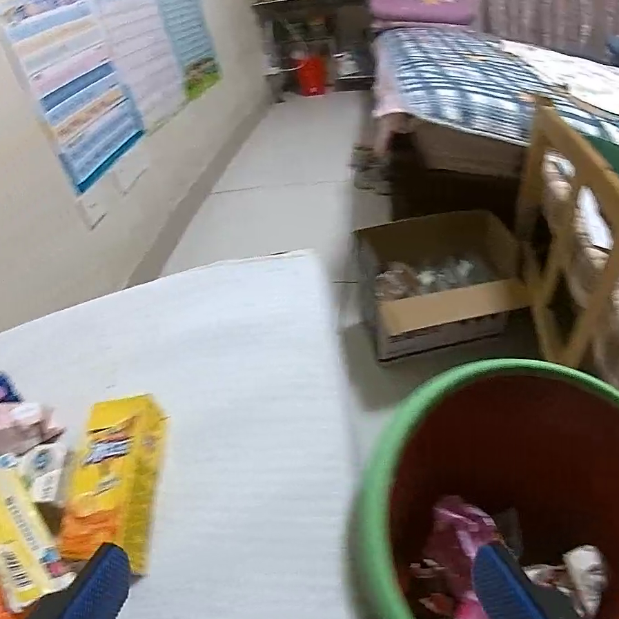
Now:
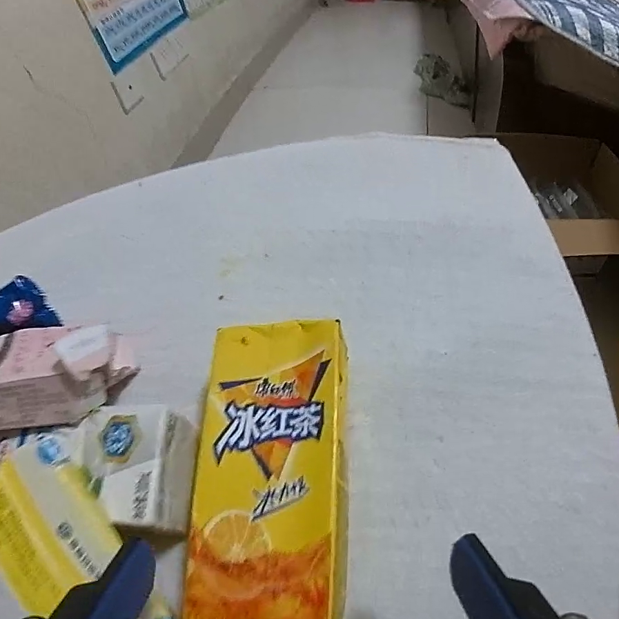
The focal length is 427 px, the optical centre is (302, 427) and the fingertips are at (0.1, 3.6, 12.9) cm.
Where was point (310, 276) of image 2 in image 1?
[159, 368]
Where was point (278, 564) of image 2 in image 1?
[100, 516]
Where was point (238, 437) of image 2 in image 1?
[92, 457]
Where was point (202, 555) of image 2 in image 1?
[70, 514]
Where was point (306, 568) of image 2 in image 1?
[111, 517]
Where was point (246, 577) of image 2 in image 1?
[86, 523]
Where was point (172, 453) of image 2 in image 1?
[67, 467]
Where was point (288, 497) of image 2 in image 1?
[110, 484]
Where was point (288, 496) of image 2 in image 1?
[110, 484]
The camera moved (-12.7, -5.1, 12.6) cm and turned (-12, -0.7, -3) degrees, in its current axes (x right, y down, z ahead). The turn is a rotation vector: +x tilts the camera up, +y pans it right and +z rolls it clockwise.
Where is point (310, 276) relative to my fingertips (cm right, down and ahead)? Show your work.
Match in image 1: (159, 368)
Lens distortion: too large to triangulate
Depth ~ 22.8 cm
Right of the camera ~ 0.4 cm
Down from the camera ~ -8.4 cm
Offset = (right, down, depth) - fingertips = (0.4, -8.4, 22.8) - (0.1, 3.6, 12.9) = (0.3, -12.0, 9.9) cm
Between the fingers? no
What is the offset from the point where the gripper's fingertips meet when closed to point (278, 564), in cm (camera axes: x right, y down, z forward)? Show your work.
Match in image 1: (100, 516)
Lens distortion: too large to triangulate
Depth ~ 14.4 cm
Right of the camera ~ -0.9 cm
Down from the camera ~ 4.8 cm
Offset = (right, down, depth) - fingertips = (-0.9, 4.8, 14.4) - (0.1, 3.6, 12.9) = (-1.0, 1.2, 1.5) cm
Between the fingers? maybe
